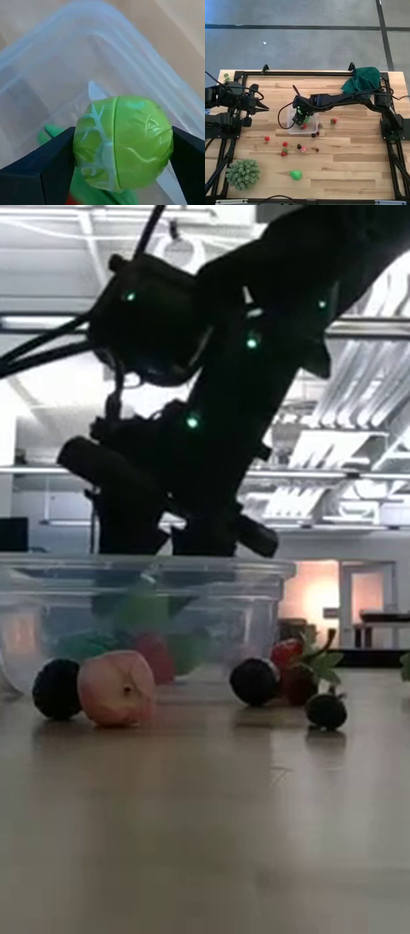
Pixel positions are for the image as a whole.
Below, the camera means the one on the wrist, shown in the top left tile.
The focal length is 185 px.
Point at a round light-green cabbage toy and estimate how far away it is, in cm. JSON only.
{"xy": [123, 141], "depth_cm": 8.1}
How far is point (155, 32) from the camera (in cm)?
15.9
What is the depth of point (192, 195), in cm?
8.0
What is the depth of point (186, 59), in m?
0.153
